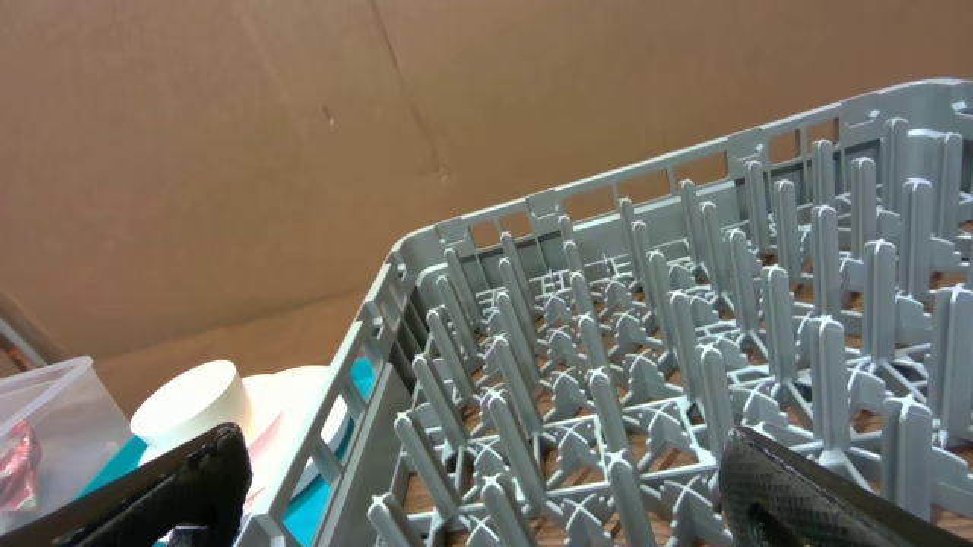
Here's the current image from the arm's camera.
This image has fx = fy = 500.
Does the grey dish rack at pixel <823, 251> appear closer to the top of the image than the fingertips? yes
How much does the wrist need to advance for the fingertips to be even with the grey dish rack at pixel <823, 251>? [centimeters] approx. 22.4 centimeters
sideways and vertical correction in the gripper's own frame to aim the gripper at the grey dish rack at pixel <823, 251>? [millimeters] right by 220 millimeters / down by 49 millimeters
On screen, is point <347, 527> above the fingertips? no
